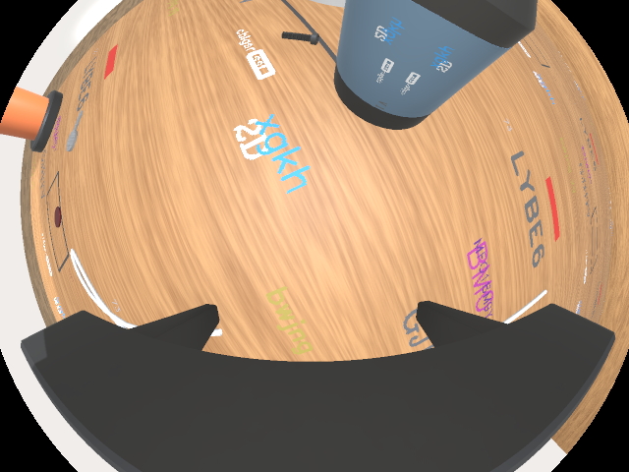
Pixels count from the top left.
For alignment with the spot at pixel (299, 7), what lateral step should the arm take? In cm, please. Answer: left by 1.2 cm
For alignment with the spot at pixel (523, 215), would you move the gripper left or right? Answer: right
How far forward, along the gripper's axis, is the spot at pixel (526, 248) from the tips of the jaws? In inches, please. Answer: 0.2 in
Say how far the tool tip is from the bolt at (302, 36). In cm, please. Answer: 15.1 cm
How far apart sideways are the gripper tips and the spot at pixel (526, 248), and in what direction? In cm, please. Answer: right by 15.3 cm
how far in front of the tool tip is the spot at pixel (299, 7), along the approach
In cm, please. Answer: 0.6 cm
